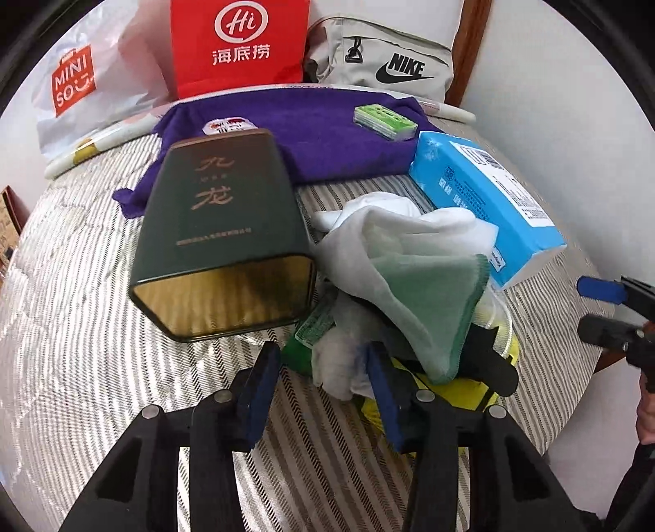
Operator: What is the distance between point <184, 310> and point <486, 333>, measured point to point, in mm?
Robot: approx. 146 mm
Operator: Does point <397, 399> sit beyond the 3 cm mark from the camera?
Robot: yes
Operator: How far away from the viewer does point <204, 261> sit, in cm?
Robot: approx. 8.3 cm
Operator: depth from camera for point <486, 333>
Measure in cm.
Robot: approx. 10.7 cm
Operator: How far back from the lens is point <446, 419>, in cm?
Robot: approx. 6.1 cm
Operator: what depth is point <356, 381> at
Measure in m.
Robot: approx. 0.110 m
